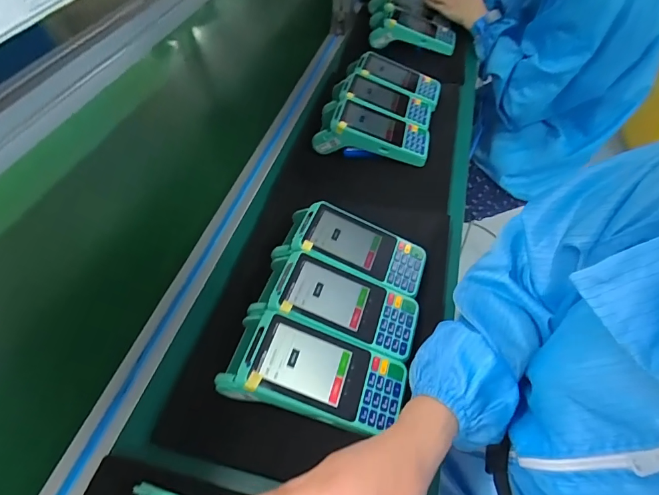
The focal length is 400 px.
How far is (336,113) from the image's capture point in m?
0.60

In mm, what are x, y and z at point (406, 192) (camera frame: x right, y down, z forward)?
(133, -94, 690)

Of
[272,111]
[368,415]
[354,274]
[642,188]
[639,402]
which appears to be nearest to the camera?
[639,402]

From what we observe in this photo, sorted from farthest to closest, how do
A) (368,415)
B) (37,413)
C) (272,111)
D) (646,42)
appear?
(272,111), (37,413), (646,42), (368,415)

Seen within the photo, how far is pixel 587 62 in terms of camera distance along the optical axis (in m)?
0.64

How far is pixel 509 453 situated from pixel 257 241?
428mm

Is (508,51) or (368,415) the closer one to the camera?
(368,415)

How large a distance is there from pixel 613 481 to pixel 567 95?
2.225ft

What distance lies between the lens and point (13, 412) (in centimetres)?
73.8

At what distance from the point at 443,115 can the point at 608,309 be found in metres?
0.52

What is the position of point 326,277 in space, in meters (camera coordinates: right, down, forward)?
(-0.004, 0.032, 0.419)

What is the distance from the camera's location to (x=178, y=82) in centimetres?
111.7

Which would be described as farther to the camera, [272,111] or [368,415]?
[272,111]

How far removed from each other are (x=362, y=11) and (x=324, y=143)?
399 millimetres

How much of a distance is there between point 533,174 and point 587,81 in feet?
0.63

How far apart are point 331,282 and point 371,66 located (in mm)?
409

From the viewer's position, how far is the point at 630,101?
688 mm

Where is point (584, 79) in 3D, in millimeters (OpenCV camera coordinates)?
(431, -283, 675)

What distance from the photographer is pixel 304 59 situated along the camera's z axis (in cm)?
99.6

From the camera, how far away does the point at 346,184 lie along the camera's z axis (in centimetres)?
67.5

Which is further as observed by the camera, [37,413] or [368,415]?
[37,413]

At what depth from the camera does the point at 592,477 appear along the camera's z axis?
23.5 centimetres

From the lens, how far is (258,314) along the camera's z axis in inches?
15.84
